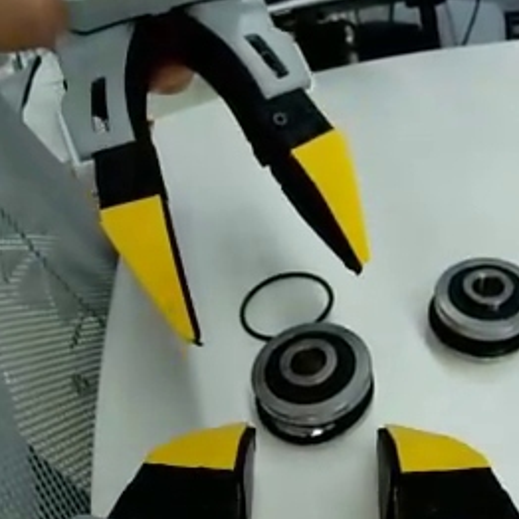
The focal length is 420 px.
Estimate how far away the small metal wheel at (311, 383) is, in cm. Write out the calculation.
Real size ≈ 3.9 cm
Edges: (253, 393), (371, 373)
Size in the image = √((371 − 253)² + (393 − 373)²) = 120 px
Distance from the camera = focal length × real size ÷ size in the image = 420 × 3.9 ÷ 120 = 13.7 cm
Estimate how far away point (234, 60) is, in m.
0.153
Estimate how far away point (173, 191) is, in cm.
31.6
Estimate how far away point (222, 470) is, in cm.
8.3
